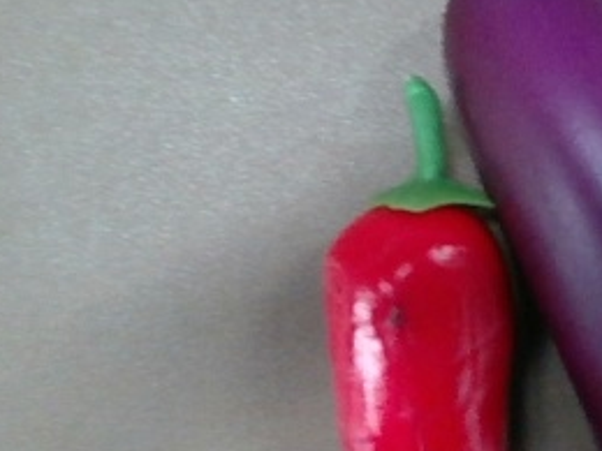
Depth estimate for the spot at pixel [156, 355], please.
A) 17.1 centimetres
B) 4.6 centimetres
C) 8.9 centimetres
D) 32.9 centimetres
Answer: A)
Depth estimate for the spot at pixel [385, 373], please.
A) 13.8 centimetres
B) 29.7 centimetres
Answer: A)
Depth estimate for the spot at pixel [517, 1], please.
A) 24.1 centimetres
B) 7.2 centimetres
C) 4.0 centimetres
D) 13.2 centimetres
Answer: D)
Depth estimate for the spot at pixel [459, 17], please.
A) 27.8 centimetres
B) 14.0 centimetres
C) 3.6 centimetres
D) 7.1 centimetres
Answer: B)
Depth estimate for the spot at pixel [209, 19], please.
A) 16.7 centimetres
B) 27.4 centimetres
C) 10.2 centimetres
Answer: A)
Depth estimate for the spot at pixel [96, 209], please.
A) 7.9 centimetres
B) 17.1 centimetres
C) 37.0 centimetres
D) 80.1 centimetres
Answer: B)
